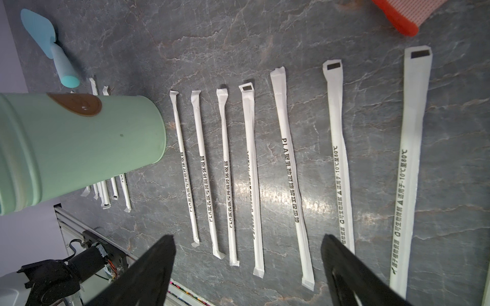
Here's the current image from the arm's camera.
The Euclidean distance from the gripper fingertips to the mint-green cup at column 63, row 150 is 19.7 centimeters.
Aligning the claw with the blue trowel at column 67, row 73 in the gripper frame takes 32.5 centimeters to the left and 6.2 centimeters up.
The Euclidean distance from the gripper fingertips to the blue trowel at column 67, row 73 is 42.5 centimeters.
